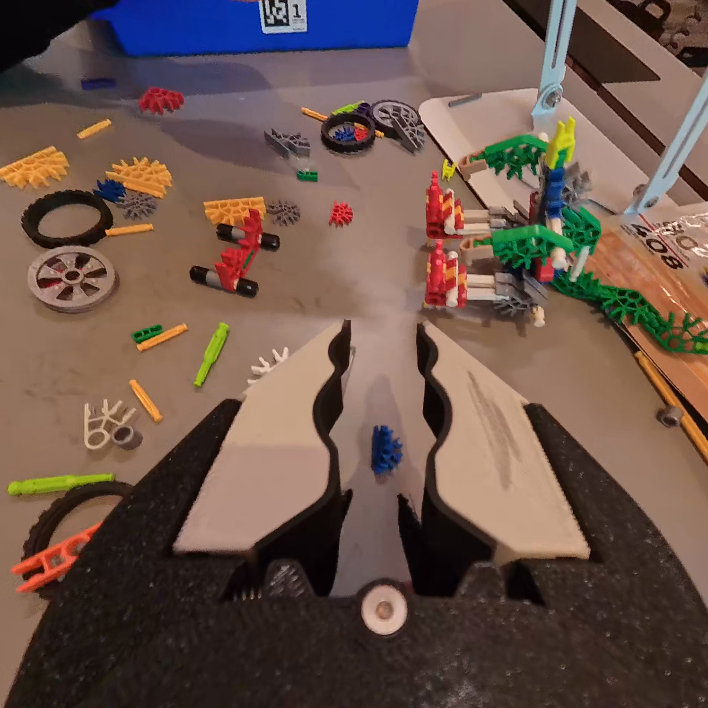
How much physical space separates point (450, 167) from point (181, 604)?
0.323m

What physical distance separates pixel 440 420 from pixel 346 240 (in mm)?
188

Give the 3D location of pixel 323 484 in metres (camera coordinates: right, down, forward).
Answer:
(-0.005, 0.025, 0.073)

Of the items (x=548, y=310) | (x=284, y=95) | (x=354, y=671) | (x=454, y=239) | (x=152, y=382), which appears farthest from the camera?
(x=284, y=95)

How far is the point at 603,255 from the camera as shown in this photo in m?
0.257

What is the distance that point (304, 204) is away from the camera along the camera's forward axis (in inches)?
10.88

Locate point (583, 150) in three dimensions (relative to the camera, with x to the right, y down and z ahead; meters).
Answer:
(0.208, -0.183, 0.331)

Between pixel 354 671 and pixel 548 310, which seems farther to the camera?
pixel 548 310

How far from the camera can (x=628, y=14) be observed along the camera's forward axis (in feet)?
5.751

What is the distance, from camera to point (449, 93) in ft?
1.210

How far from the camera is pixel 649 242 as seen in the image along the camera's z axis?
0.870 ft

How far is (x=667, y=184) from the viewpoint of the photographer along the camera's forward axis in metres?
0.258

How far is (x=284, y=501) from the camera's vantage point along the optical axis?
71 millimetres

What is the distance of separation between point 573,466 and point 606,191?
1.057ft

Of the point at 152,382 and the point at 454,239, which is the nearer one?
the point at 152,382

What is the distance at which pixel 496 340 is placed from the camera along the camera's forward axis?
22.8 centimetres

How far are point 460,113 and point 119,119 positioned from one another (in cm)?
27.7
